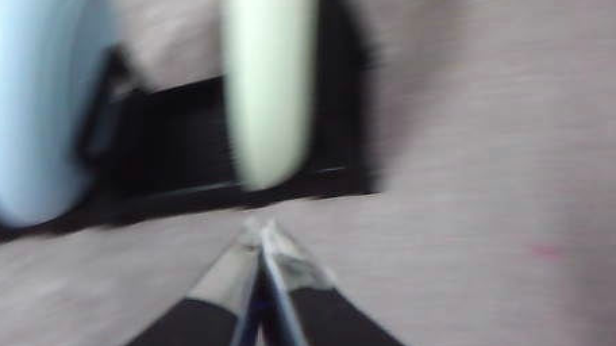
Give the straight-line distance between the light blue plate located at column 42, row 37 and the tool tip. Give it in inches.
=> 9.5
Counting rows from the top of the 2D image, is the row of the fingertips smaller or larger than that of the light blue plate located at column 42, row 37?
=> larger
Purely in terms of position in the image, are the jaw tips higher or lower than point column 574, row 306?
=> higher
